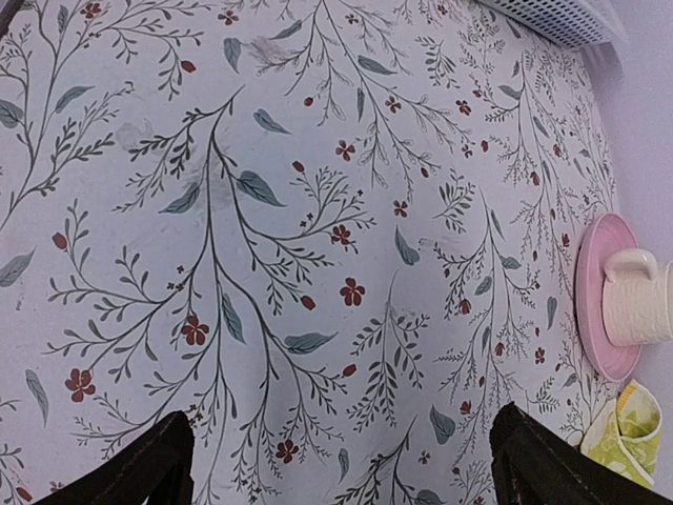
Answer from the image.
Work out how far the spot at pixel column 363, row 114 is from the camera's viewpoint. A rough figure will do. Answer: 24 cm
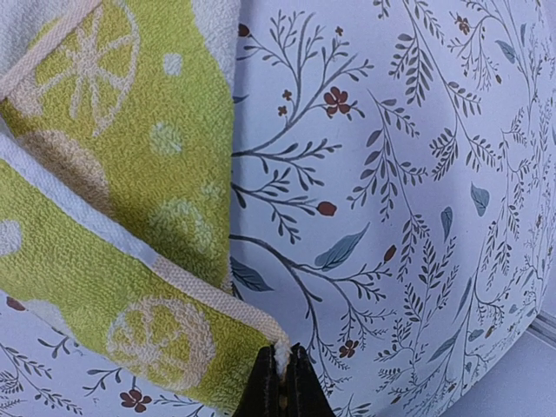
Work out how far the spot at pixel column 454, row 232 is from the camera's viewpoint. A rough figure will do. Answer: 17 cm
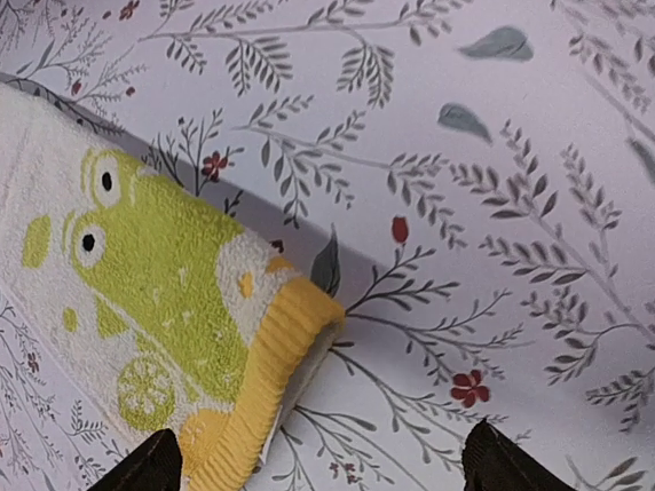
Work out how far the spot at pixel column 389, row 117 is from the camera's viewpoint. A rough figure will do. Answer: 14 cm
